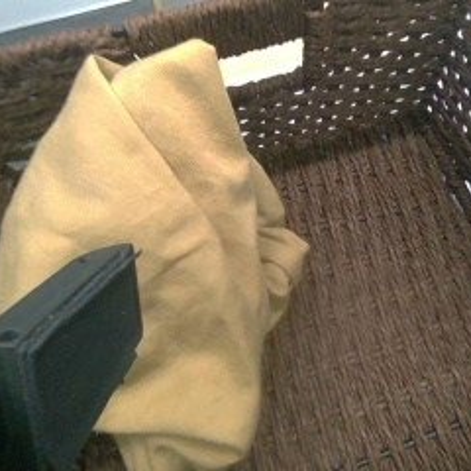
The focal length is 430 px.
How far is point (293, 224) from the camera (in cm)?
26.0
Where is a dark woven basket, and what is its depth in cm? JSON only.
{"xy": [446, 140], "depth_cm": 27.1}
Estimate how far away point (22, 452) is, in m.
0.060
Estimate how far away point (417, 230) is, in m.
0.257
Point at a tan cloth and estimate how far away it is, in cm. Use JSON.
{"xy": [144, 175], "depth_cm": 14.6}
